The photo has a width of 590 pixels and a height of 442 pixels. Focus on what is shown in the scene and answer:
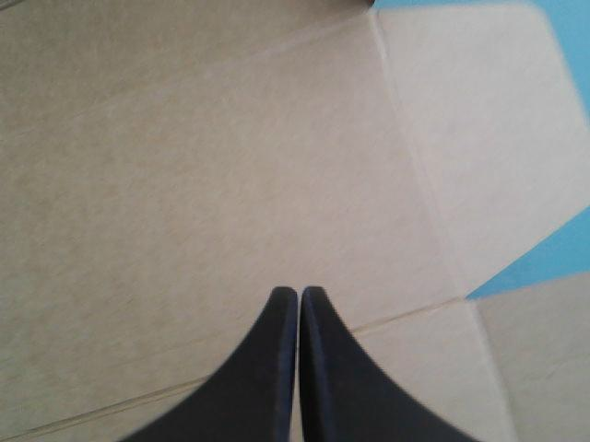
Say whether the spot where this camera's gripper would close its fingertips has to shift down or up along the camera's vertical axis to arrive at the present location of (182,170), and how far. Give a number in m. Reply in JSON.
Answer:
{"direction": "up", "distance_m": 0.053}

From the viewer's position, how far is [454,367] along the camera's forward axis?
0.30 meters

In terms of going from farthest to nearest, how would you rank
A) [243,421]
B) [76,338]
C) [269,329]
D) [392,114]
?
[392,114] > [76,338] > [269,329] > [243,421]

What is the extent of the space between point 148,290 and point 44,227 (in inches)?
3.23

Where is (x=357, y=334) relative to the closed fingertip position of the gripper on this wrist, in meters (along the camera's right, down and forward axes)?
(0.041, 0.058, 0.182)

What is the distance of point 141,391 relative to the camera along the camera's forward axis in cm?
27.4

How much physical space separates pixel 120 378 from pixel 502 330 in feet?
0.83

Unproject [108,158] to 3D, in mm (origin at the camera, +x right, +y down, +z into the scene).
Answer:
(-134, -30, 330)

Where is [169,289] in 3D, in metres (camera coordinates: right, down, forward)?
(-0.082, 0.059, 0.300)

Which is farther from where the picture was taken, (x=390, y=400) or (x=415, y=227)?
(x=415, y=227)

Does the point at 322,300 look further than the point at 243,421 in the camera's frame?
Yes

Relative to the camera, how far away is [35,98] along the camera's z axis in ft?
1.12

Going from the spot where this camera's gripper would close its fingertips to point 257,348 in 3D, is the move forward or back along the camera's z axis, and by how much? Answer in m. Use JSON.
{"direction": "back", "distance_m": 0.036}

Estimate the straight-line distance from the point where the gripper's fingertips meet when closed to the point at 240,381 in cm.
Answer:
4.8

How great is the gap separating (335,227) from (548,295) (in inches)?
6.44

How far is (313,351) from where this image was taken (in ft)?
0.29

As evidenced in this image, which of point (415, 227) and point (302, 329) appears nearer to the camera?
point (302, 329)

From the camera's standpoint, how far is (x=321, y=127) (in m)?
0.36

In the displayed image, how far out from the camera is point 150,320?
290 mm

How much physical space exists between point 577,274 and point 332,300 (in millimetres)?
190

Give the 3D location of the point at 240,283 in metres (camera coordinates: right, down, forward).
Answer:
(-0.036, 0.056, 0.307)

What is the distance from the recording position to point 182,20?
38.7 cm

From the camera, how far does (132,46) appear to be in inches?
14.57

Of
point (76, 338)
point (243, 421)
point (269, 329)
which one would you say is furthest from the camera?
point (76, 338)

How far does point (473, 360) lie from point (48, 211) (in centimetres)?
30.3

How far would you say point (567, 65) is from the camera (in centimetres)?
43.0

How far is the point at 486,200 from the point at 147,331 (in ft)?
0.88
